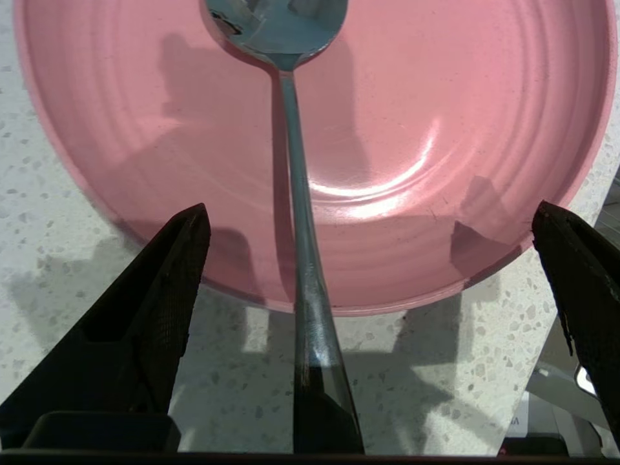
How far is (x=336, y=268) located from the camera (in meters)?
0.145

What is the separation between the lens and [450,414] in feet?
0.504

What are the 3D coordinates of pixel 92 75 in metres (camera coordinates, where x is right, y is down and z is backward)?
(-0.072, -0.052, -0.143)

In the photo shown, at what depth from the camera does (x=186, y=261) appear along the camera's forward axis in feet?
0.311

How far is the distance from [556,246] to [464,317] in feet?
0.227

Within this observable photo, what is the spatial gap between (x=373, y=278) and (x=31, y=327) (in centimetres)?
11.7

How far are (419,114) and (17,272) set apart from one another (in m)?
0.153

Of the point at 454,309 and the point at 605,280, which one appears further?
the point at 454,309

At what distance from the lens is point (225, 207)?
14.9 centimetres

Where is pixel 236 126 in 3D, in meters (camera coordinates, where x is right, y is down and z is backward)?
(-0.026, -0.038, -0.154)

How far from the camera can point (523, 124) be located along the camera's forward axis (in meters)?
0.155

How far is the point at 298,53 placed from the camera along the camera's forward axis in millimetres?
152

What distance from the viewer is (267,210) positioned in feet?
0.498

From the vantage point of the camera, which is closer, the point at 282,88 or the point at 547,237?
the point at 547,237

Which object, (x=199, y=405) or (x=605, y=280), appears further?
(x=199, y=405)

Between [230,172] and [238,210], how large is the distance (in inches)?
0.56

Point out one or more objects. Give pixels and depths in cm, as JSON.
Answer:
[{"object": "pink plate", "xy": [433, 129], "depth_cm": 15.8}, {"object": "metal spoon", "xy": [298, 194], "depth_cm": 13.8}]

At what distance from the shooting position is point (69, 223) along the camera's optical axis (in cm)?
14.9
